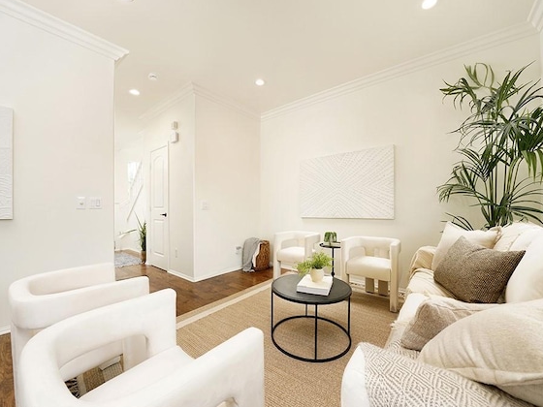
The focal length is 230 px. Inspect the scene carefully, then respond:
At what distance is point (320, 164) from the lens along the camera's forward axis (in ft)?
11.4

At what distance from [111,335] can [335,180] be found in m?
3.02

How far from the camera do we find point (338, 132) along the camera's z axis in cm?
337

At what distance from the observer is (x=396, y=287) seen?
2.21 meters

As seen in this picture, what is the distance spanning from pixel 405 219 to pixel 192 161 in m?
2.90

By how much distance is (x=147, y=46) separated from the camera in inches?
101

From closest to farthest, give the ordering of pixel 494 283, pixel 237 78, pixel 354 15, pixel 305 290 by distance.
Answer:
pixel 494 283, pixel 305 290, pixel 354 15, pixel 237 78

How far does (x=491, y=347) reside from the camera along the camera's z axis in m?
0.50

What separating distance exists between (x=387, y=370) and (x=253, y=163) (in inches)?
154

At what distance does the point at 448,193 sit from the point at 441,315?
1.94m

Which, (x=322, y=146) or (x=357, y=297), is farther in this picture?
(x=322, y=146)

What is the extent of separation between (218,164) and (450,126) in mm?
2983

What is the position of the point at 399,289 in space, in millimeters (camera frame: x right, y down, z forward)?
(1570, 1045, 2779)

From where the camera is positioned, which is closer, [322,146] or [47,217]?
[47,217]

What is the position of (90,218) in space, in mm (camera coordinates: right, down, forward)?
(-1808, 154, 2397)

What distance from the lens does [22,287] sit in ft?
3.33

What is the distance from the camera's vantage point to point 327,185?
134 inches

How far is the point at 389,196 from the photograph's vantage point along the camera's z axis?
113 inches

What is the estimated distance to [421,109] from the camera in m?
2.72

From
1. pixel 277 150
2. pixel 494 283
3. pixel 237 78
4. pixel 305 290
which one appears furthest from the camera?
pixel 277 150

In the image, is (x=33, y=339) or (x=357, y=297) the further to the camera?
(x=357, y=297)

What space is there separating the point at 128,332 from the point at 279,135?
3676 mm

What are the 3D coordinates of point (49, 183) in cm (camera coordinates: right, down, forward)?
(-201, -18, 219)
